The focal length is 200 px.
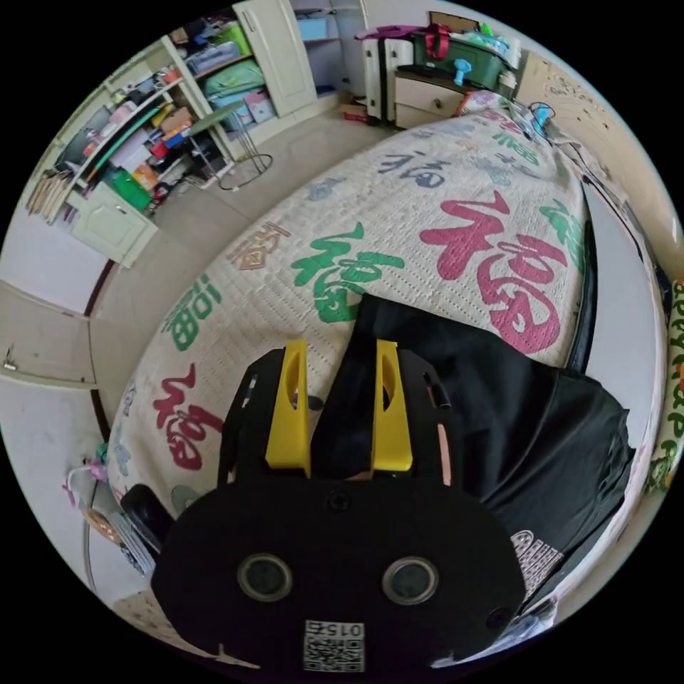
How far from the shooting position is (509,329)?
0.276 m

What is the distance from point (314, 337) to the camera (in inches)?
12.32

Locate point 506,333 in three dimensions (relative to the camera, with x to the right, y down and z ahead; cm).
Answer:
(28.5, -2.6, 27.5)

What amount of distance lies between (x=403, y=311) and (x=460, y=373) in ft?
0.431

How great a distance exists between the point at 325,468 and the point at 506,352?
13.46 inches

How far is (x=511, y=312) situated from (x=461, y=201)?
272mm

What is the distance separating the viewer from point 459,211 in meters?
0.329

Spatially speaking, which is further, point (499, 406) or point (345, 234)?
point (345, 234)

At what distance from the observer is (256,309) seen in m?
0.336

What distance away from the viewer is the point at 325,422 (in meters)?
0.283

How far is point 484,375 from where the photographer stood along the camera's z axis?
0.266 m

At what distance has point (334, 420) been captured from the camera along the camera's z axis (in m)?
0.282

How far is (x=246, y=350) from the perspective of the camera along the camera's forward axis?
32.0 centimetres

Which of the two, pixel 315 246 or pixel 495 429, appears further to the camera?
pixel 315 246

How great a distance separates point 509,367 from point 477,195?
1.340ft

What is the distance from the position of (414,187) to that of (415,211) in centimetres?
8.9

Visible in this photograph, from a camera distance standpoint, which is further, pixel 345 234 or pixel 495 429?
pixel 345 234

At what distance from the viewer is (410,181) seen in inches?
14.16

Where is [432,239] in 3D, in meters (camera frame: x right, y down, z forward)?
(0.176, -0.207, 0.324)

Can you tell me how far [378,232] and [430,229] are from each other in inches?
4.12

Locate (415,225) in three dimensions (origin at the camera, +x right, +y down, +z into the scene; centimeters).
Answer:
(14.7, -24.0, 33.4)
